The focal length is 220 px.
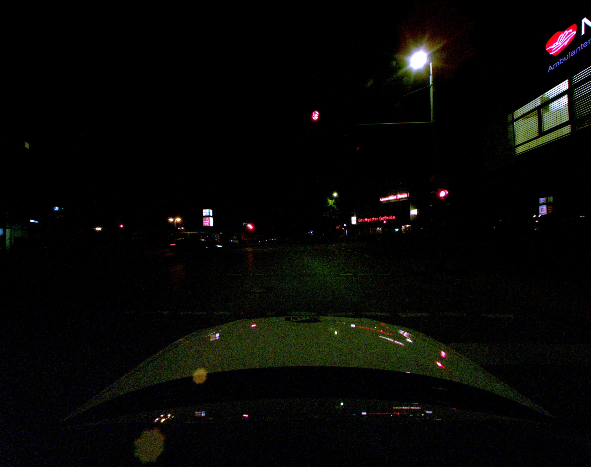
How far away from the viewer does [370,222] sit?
125ft

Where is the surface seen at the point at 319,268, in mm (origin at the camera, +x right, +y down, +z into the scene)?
(875, 1569, 9779)

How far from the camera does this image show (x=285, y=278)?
25.1 ft

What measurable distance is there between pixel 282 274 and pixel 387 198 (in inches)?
1246

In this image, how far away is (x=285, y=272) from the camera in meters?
8.68

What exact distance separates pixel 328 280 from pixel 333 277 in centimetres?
55

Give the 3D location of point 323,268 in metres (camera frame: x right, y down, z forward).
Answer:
(1.03, 1.55, 9.42)

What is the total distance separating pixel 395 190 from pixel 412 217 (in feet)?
16.7

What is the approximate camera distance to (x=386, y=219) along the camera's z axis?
1202 inches

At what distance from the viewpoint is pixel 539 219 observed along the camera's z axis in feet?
44.1

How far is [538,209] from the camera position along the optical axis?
13.5 metres

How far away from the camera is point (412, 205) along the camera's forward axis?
33.0m

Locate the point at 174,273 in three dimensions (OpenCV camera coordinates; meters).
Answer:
(-5.18, 1.69, 9.19)

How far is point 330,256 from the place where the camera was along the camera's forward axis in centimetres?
1477

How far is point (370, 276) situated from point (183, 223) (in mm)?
28837

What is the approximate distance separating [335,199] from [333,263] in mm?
29906

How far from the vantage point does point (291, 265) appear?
10573mm
